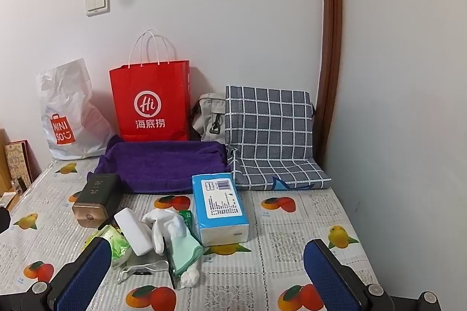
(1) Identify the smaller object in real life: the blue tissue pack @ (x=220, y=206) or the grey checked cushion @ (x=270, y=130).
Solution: The blue tissue pack.
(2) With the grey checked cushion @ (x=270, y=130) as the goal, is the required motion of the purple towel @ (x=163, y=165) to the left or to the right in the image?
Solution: Right.
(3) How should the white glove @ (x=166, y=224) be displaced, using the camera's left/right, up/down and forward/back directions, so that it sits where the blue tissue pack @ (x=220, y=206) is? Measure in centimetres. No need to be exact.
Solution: Right 10 centimeters, then up 3 centimeters, then forward 1 centimeter.
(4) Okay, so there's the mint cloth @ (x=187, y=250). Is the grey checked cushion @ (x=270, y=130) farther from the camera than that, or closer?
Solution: Farther.
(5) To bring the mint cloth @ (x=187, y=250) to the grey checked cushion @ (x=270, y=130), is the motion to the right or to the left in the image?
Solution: Right.
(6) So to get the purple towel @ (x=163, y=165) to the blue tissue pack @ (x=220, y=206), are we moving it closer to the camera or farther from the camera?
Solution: Closer.
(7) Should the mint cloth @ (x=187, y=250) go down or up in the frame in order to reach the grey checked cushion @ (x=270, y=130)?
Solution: Up.
